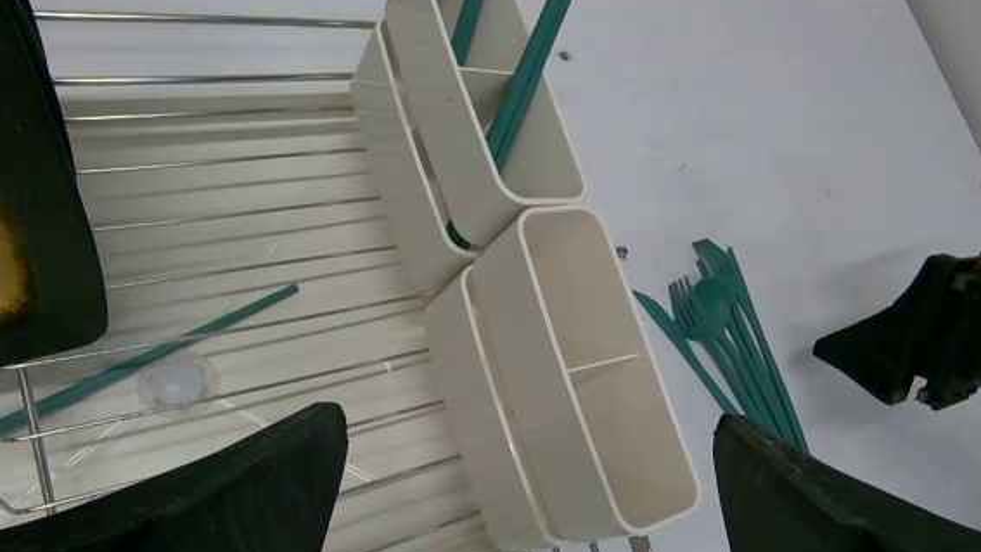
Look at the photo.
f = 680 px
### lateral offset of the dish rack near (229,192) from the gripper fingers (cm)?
Best guess: 17.6 cm left.

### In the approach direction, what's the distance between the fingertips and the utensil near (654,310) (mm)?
Close to 259 mm.

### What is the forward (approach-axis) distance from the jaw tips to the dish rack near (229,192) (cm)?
22.1 cm ahead.

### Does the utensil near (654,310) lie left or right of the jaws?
I'd say right.

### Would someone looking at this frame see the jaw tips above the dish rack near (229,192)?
No.

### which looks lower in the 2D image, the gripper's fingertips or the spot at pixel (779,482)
In the 2D image, the spot at pixel (779,482) appears lower than the gripper's fingertips.

